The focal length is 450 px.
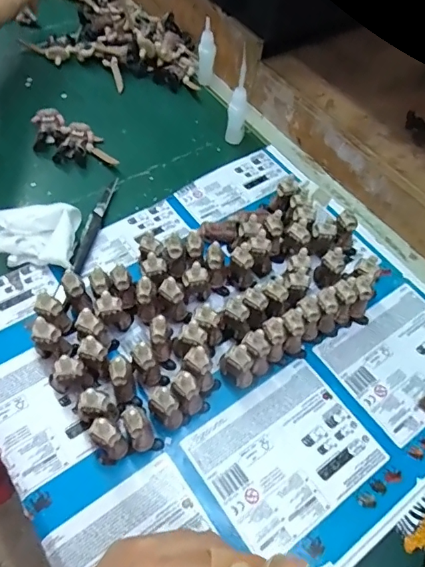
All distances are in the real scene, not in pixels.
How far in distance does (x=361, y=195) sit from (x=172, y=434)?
339 mm

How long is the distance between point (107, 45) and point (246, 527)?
2.014 ft

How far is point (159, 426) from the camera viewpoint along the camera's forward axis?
37.3 cm

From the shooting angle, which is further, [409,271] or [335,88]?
[335,88]

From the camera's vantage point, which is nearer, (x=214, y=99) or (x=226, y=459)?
(x=226, y=459)

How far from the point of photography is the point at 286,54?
57.4 centimetres

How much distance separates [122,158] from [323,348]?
379mm

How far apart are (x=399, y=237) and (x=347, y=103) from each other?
169mm

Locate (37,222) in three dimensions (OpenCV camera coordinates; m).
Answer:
(-0.171, -0.059, 0.446)

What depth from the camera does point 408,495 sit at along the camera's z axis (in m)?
0.357

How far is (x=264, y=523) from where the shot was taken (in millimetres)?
338

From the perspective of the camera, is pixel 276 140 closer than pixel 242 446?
No

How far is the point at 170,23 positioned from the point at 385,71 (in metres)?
0.300

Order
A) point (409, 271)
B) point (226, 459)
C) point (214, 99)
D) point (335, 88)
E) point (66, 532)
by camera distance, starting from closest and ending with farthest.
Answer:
point (66, 532)
point (226, 459)
point (409, 271)
point (335, 88)
point (214, 99)

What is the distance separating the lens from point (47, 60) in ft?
2.098

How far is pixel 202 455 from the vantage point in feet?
1.194

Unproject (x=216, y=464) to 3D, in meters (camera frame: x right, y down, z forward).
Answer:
(0.003, 0.144, 0.361)

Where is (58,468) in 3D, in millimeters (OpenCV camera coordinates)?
(-119, 143, 351)

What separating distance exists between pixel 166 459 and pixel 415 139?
42.0 cm

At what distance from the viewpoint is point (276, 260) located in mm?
462

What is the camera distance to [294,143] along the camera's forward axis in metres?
0.575

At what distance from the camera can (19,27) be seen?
0.687m

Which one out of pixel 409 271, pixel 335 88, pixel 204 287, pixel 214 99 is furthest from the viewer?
pixel 214 99
